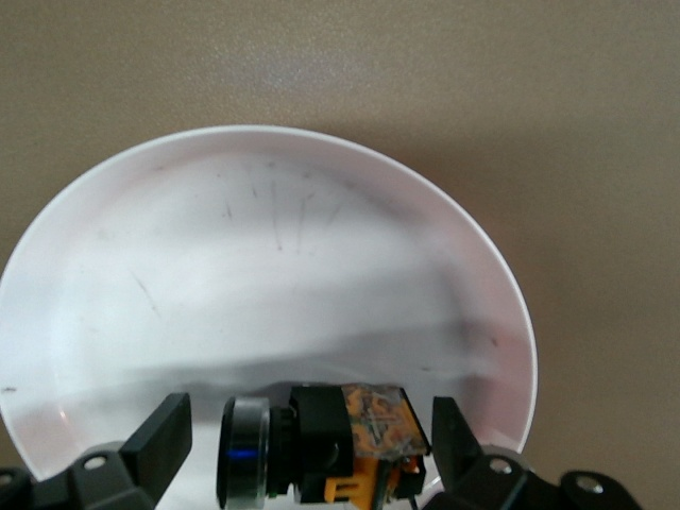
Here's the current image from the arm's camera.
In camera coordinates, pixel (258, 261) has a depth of 14.3 centimetres.
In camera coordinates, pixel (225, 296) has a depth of 14.8 centimetres.
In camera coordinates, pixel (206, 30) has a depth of 12.4 centimetres.
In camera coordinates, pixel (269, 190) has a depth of 13.4 centimetres.
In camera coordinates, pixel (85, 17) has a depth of 12.3 centimetres.
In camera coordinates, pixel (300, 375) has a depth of 15.8 centimetres.
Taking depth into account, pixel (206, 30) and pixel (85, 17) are 3.6 centimetres apart.
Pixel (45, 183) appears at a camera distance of 13.8 centimetres.
